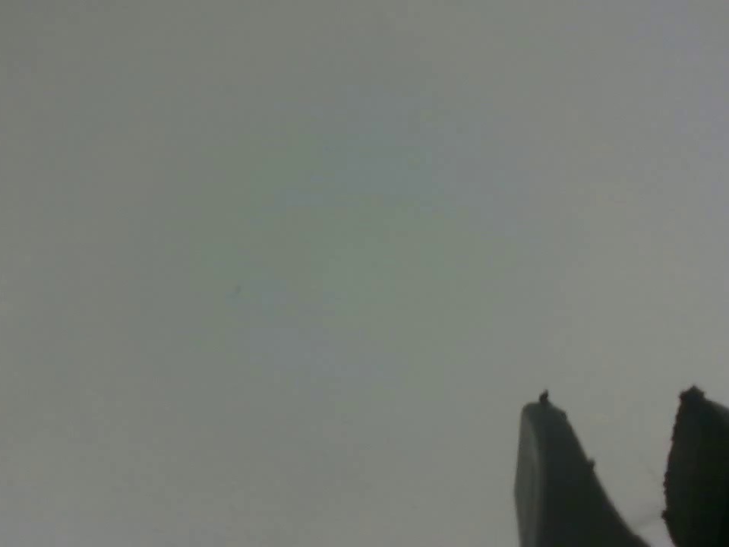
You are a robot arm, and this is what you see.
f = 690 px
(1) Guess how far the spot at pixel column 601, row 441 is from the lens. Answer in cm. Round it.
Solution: Approximately 59 cm.
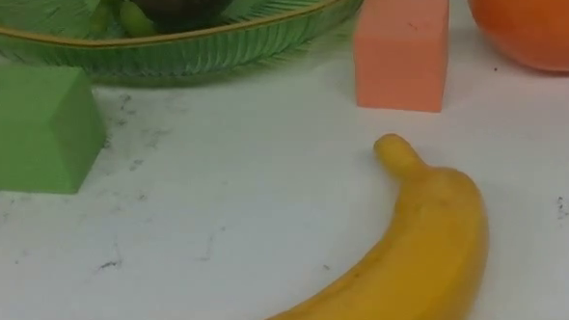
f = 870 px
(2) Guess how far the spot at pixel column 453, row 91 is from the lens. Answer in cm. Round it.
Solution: Approximately 36 cm.
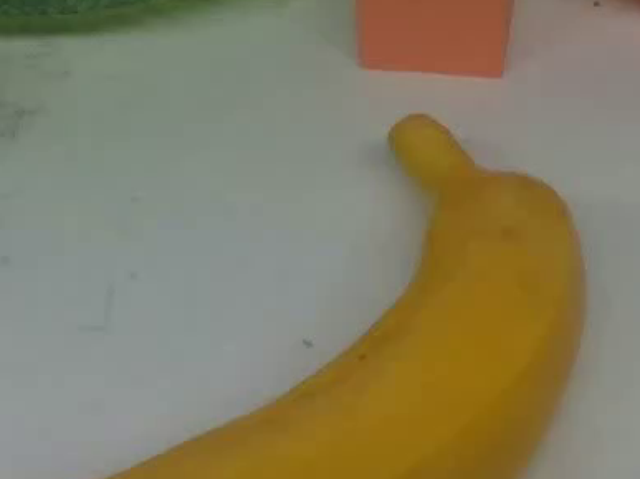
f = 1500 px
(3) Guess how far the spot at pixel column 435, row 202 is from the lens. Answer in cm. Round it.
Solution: Approximately 29 cm.
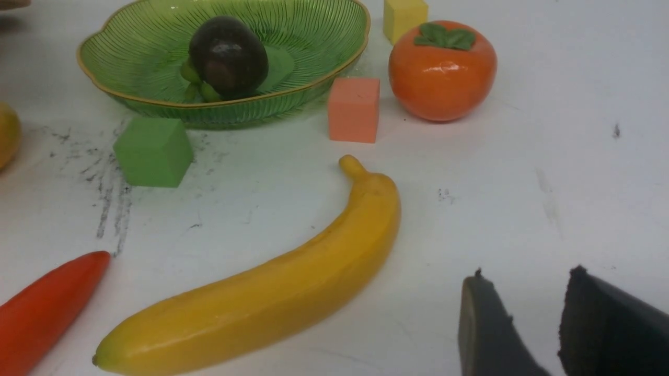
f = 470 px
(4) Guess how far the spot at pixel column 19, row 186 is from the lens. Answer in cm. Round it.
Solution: Approximately 34 cm.
